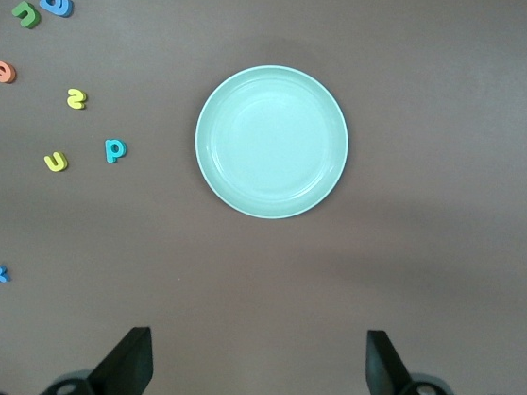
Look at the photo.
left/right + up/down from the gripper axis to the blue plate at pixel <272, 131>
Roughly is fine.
1 cm to the left, 12 cm up
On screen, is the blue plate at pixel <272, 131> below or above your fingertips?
above
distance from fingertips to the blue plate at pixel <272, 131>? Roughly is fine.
36 cm
